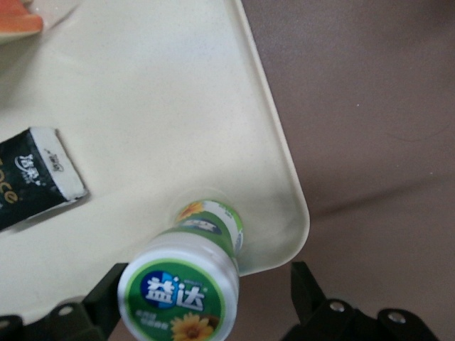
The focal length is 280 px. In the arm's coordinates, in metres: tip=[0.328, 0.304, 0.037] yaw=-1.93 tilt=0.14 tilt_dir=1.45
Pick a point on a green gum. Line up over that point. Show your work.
Green gum: pixel (186, 280)
Going straight down, the gripper lands at: (213, 264)
Offset right in the picture ≈ -0.004 m
Offset up in the picture ≈ 0.013 m (as if seen from straight overhead; perspective puts the point's pixel below the landing spot)
Picture right, in the arm's axes = (cos(yaw), sin(yaw)) = (cos(-1.93), sin(-1.93)) = (-0.352, -0.936)
Picture up, in the arm's axes = (-sin(yaw), cos(yaw)) = (0.936, -0.352)
Move = offset right × picture right + offset up × picture up = -0.004 × (-0.352, -0.936) + 0.013 × (0.936, -0.352) = (0.014, -0.001) m
Goal = tip + move = (0.328, 0.304) + (0.014, -0.001) = (0.342, 0.303) m
Distance to move = √(0.014² + (-0.001)²) = 0.014 m
Lined up to begin with (within 0.02 m)? 0.014 < 0.02, so yes
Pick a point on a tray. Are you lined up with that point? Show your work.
Tray: pixel (178, 106)
Going straight down, the gripper lands at: (213, 264)
Offset right in the picture ≈ -0.030 m
Offset up in the picture ≈ 0.091 m
Picture right, in the arm's axes = (cos(yaw), sin(yaw)) = (cos(-1.93), sin(-1.93)) = (-0.352, -0.936)
Picture up, in the arm's axes = (-sin(yaw), cos(yaw)) = (0.936, -0.352)
Move = offset right × picture right + offset up × picture up = -0.030 × (-0.352, -0.936) + 0.091 × (0.936, -0.352) = (0.096, -0.004) m
Goal = tip + move = (0.328, 0.304) + (0.096, -0.004) = (0.424, 0.300) m
Distance to move = √(0.096² + (-0.004)²) = 0.096 m
Lined up (within 0.02 m)? 0.096 ≥ 0.02, so no
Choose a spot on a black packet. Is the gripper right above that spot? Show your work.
Black packet: pixel (31, 177)
Going straight down, the gripper lands at: (213, 264)
Offset right in the picture ≈ -0.122 m
Offset up in the picture ≈ 0.047 m
Picture right, in the arm's axes = (cos(yaw), sin(yaw)) = (cos(-1.93), sin(-1.93)) = (-0.352, -0.936)
Picture up, in the arm's axes = (-sin(yaw), cos(yaw)) = (0.936, -0.352)
Move = offset right × picture right + offset up × picture up = -0.122 × (-0.352, -0.936) + 0.047 × (0.936, -0.352) = (0.087, 0.098) m
Goal = tip + move = (0.328, 0.304) + (0.087, 0.098) = (0.415, 0.402) m
Distance to move = √(0.087² + 0.098²) = 0.131 m
Lined up (within 0.02 m)? 0.131 ≥ 0.02, so no
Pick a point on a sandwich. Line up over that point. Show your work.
Sandwich: pixel (18, 18)
Going straight down, the gripper lands at: (213, 264)
Offset right in the picture ≈ -0.125 m
Offset up in the picture ≈ 0.148 m
Picture right, in the arm's axes = (cos(yaw), sin(yaw)) = (cos(-1.93), sin(-1.93)) = (-0.352, -0.936)
Picture up, in the arm's axes = (-sin(yaw), cos(yaw)) = (0.936, -0.352)
Move = offset right × picture right + offset up × picture up = -0.125 × (-0.352, -0.936) + 0.148 × (0.936, -0.352) = (0.183, 0.065) m
Goal = tip + move = (0.328, 0.304) + (0.183, 0.065) = (0.511, 0.369) m
Distance to move = √(0.183² + 0.065²) = 0.194 m
Lined up to begin with (within 0.02 m)? 0.194 ≥ 0.02, so no
